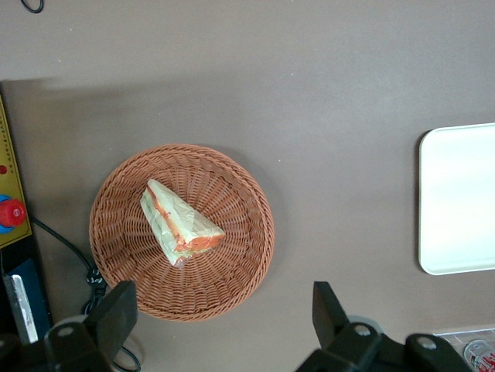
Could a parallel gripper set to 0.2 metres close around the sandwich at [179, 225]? Yes
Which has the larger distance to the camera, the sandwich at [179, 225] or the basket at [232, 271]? I think the basket.
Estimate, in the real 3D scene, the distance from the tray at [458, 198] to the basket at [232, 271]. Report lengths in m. They're about 0.421 metres apart.
